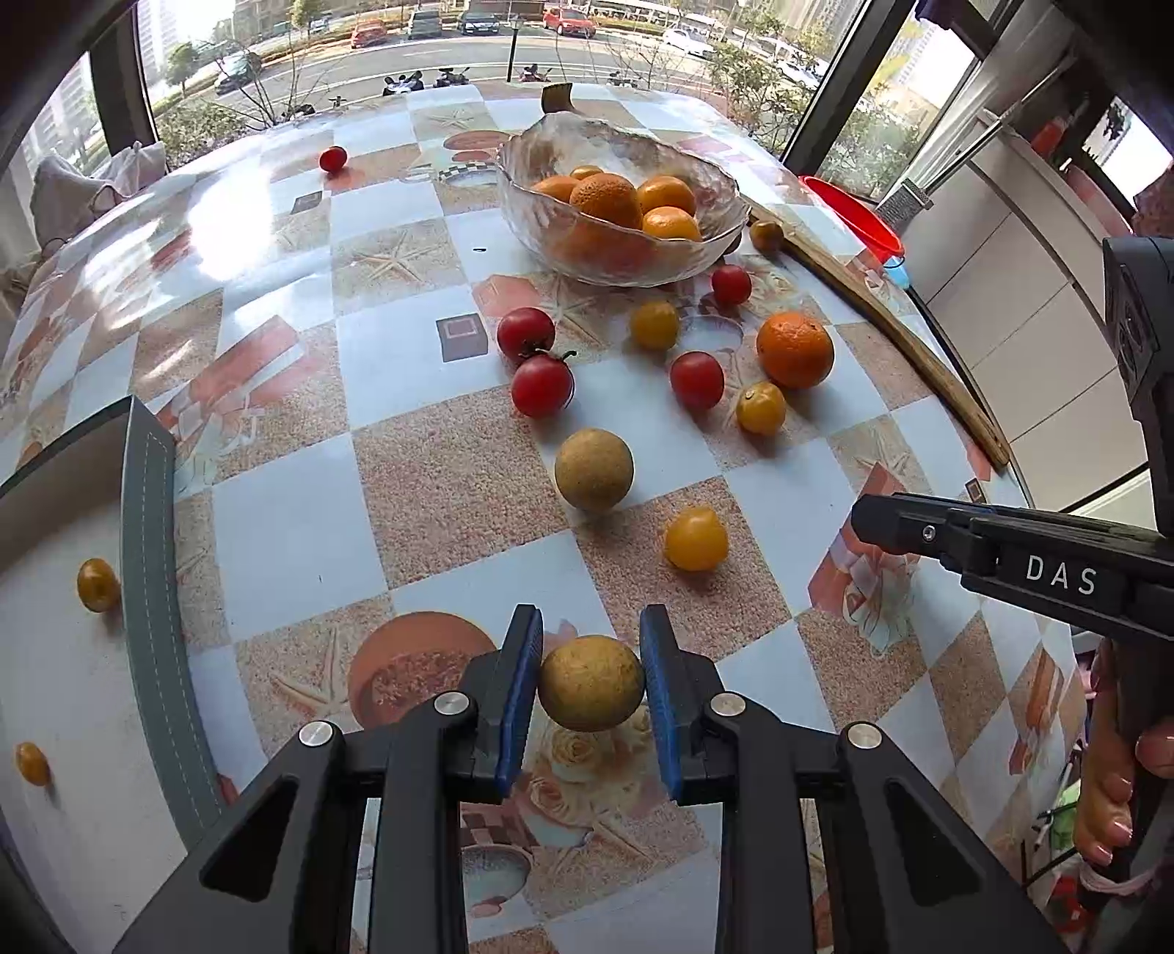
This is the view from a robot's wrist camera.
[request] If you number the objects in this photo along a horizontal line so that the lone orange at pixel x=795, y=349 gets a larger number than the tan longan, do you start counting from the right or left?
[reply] Left.
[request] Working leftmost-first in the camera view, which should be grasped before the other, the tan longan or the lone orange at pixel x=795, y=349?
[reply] The tan longan.
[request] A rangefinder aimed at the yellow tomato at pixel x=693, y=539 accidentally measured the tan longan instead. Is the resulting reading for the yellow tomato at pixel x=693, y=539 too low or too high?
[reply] Too low.
